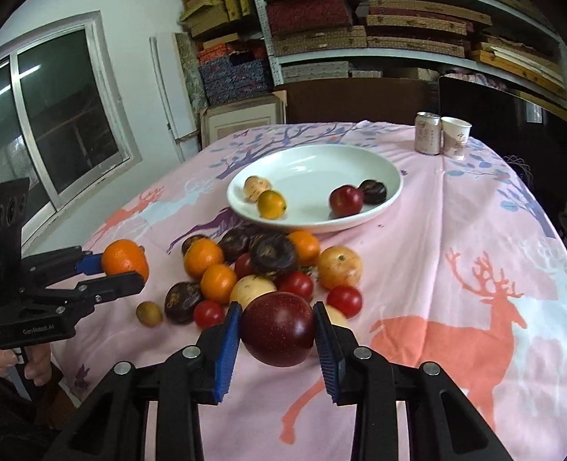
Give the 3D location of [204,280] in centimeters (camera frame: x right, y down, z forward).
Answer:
(-7.4, 4.7, 21.1)

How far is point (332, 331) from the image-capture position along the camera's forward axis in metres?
0.092

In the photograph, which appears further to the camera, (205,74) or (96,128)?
(205,74)

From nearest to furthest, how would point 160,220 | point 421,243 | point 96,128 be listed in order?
point 421,243 < point 160,220 < point 96,128

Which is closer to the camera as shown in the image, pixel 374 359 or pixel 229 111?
pixel 374 359

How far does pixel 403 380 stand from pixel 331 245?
20.0 centimetres

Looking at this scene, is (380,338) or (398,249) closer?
(380,338)

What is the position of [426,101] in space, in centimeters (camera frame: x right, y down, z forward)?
(73.8, -68.3, 93.2)

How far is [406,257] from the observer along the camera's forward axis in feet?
0.731

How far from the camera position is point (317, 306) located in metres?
0.110

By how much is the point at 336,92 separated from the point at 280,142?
2.614 ft

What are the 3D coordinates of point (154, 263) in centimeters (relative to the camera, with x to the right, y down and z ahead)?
(-18.0, 4.4, 29.1)

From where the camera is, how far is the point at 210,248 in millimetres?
235

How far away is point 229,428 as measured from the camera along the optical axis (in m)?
0.116

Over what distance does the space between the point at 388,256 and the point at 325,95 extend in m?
1.230

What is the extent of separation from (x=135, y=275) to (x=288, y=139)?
573 mm

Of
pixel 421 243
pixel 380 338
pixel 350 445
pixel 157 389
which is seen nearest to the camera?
pixel 157 389

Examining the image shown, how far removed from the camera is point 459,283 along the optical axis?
0.180 m

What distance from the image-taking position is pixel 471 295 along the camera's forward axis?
16.6cm

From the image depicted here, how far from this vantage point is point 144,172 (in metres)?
1.280

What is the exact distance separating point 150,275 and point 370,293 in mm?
264

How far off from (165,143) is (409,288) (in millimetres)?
1625

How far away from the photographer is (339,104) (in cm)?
116.2
